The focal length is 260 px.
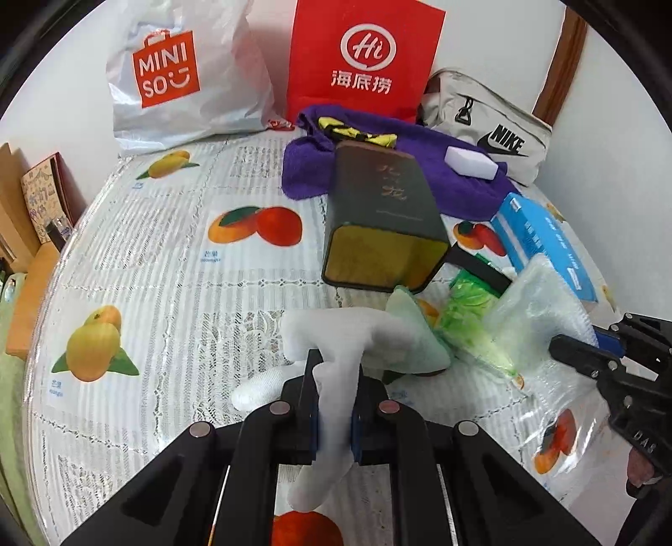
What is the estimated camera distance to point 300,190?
0.239 metres

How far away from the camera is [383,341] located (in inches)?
4.45

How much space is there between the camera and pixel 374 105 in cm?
34.3

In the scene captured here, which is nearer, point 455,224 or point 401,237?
point 401,237

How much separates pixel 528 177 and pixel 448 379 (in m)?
0.552

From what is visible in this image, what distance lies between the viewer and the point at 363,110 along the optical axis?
0.350m

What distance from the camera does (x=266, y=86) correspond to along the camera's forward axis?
0.283 meters

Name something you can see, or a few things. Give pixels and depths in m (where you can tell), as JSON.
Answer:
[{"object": "MINISO bag", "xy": [181, 80]}, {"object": "fruit-print tablecloth", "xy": [168, 273], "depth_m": 0.173}, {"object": "Nike pouch", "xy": [487, 130], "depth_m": 0.356}, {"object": "dark green tin box", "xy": [384, 219], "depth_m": 0.148}, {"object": "red paper bag", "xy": [363, 59]}]

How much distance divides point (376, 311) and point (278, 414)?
6.9cm

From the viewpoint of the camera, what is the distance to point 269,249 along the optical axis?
201mm

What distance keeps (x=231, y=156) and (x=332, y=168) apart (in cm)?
16.5

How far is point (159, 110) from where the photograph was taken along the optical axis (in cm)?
21.1

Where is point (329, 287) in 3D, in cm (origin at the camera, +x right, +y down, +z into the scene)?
(-0.2, -0.3, 19.1)

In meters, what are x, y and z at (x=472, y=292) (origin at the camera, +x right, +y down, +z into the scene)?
(0.107, 0.000, 0.176)

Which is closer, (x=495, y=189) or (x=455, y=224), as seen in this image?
(x=455, y=224)

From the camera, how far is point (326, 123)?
29.3 cm

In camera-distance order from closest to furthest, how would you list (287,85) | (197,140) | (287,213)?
(287,213) < (197,140) < (287,85)

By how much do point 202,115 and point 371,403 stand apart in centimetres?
35.9
